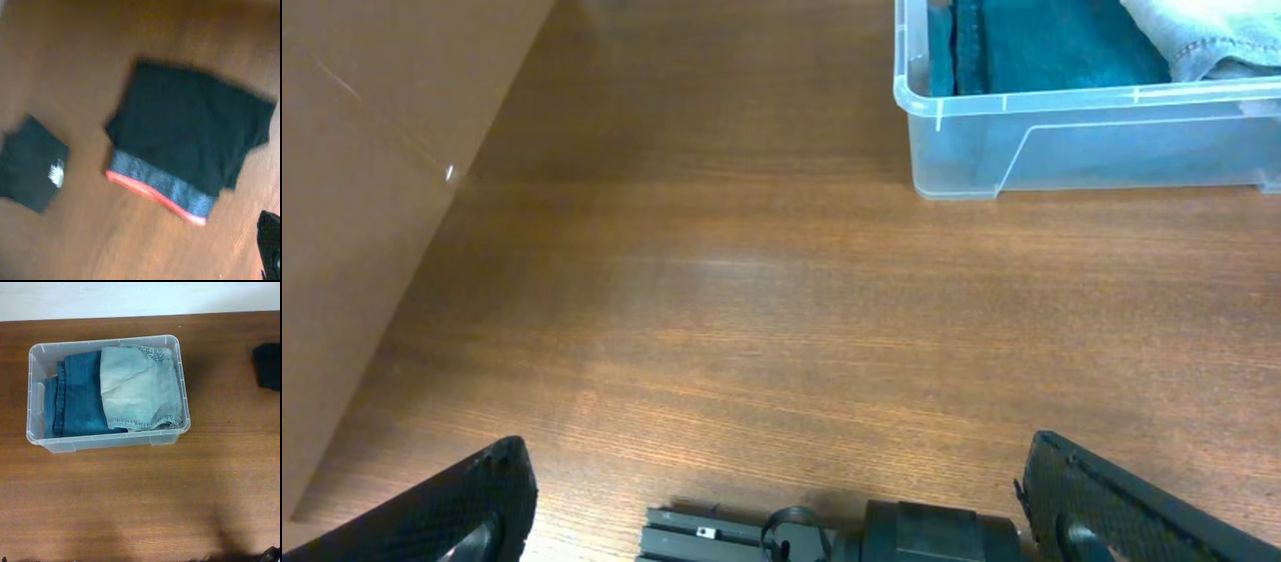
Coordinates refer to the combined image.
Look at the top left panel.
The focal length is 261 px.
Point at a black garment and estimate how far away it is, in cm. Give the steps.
Pixel: (192, 123)
Edge pixels: (119, 106), (241, 167)
Size in pixels = sqrt((241 - 119)^2 + (167 - 106)^2) = 136 px
Real size: about 21.3 cm
Distance = focal length * real size / size in pixels = 261 * 21.3 / 136 = 40.9 cm
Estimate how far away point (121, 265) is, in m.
0.456
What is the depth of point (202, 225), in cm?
41.1
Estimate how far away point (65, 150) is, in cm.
47.6
